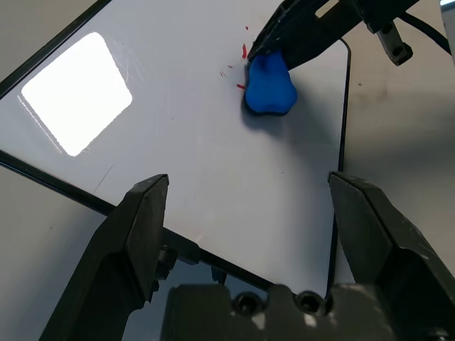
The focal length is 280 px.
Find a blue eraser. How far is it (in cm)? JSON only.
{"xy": [271, 94], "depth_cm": 11.1}
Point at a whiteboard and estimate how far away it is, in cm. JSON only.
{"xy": [135, 101], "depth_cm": 8.6}
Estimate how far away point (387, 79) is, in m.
0.178
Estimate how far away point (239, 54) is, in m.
0.122
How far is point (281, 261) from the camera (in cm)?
9.4
